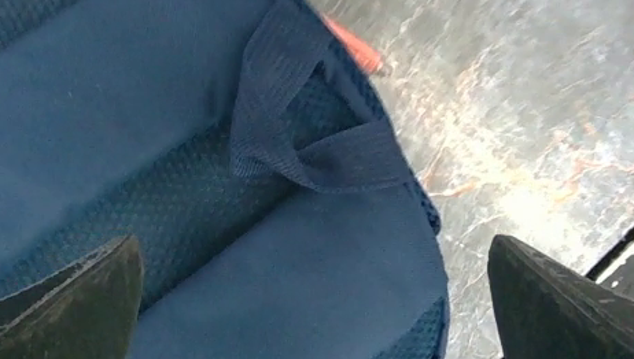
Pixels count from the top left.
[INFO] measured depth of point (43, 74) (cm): 20
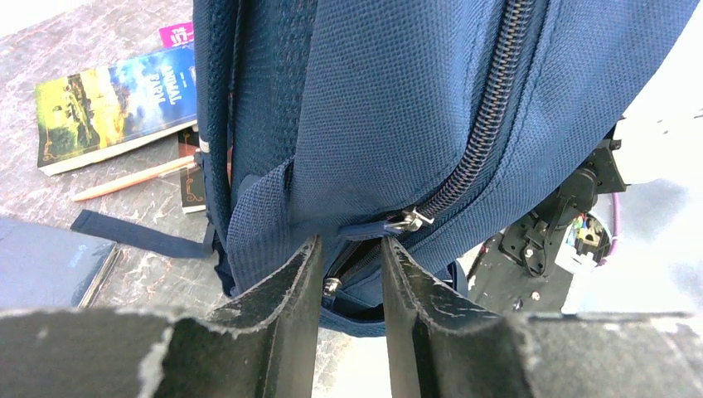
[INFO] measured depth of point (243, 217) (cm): 15
